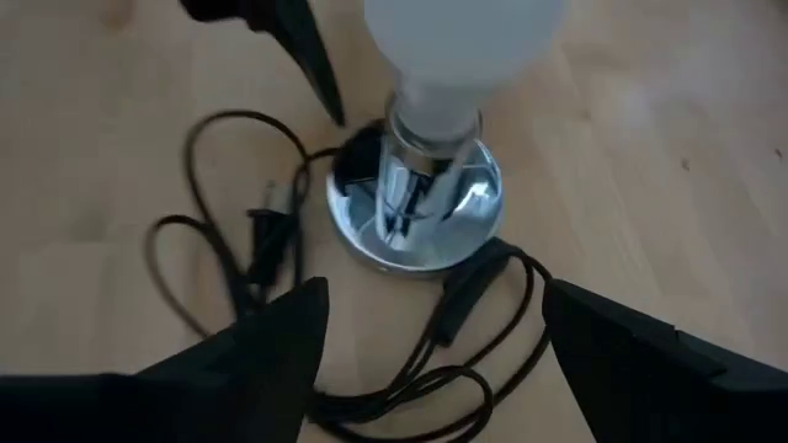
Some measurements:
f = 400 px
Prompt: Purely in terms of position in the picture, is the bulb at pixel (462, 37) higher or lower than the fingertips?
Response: higher

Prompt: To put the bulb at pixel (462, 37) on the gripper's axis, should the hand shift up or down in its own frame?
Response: up

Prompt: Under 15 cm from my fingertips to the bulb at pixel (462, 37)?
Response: yep

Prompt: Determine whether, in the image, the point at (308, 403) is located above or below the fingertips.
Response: below

